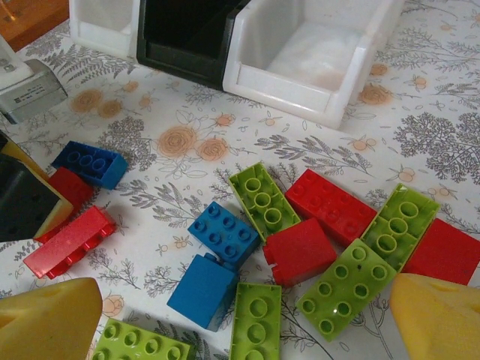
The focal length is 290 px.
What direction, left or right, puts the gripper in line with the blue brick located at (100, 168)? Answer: Left for the blue brick located at (100, 168).
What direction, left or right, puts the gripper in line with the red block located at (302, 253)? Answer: Right for the red block located at (302, 253).
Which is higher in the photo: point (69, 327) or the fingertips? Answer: The fingertips are higher in the photo.
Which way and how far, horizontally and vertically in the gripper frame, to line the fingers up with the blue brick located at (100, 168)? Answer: Move the gripper 13.1cm to the left and 3.3cm down.
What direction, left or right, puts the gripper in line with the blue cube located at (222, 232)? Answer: Left for the blue cube located at (222, 232).
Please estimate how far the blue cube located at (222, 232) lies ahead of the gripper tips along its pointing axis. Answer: I'd say 11.7cm.
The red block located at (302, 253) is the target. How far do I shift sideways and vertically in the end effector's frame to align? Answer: In gripper coordinates, pointing the fingers straight at the red block located at (302, 253) calls for a shift of 4.0cm to the right and 5.6cm down.
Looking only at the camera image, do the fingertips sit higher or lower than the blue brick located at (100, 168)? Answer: The fingertips are lower in the camera image.
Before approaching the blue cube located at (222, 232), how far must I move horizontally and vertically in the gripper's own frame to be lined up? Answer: The sideways and vertical offset from the gripper's axis to the blue cube located at (222, 232) is 1.5cm to the left and 6.0cm down.
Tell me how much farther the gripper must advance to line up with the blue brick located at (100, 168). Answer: 18.2cm or so.
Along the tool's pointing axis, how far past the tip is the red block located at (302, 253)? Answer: Roughly 8.7cm.
